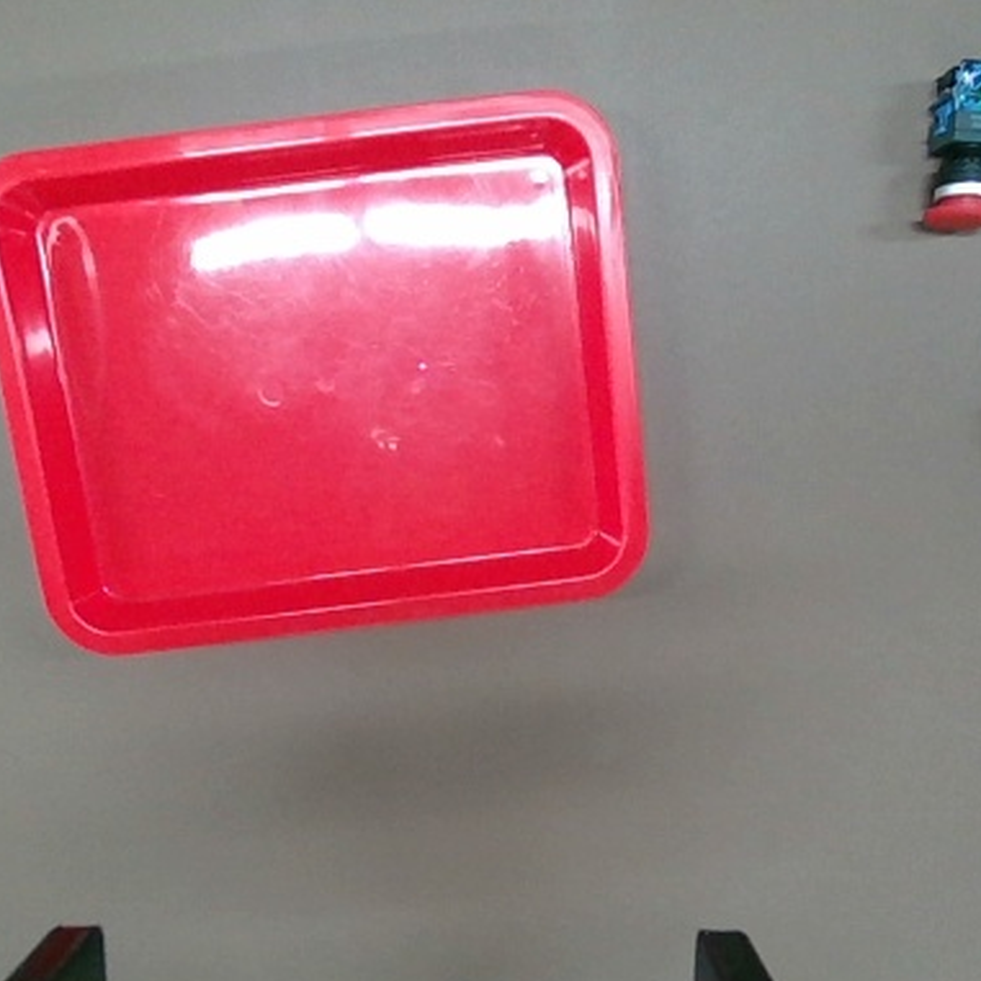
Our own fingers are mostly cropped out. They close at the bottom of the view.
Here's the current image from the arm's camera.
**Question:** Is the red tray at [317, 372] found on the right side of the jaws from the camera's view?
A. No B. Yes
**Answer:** A.

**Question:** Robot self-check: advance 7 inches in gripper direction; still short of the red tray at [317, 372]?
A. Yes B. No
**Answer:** A.

